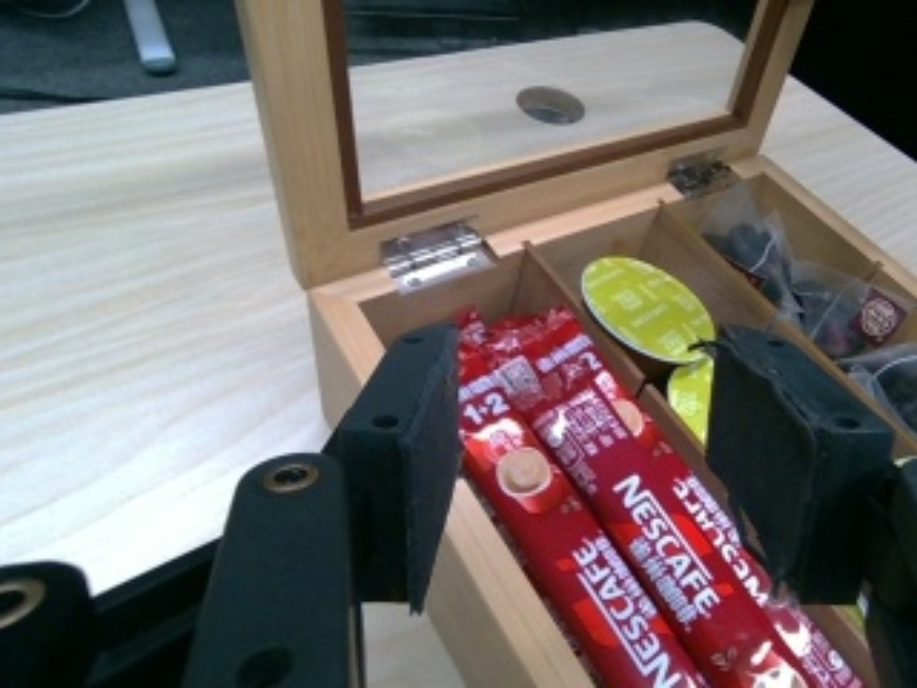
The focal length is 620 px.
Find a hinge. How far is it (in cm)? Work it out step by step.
Position in the image: (428, 256)
Edges: (389, 270), (481, 239)
Apparent span = √((481 - 389)² + (270 - 239)²) = 97 px
True span ≈ 3.6 cm
Distance = focal length × true span / apparent span = 620 × 3.6 / 97 = 23.0 cm
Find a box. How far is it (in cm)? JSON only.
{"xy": [511, 161], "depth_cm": 23.4}
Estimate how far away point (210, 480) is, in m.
0.231
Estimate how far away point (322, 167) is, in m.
0.184
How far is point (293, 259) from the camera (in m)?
0.200
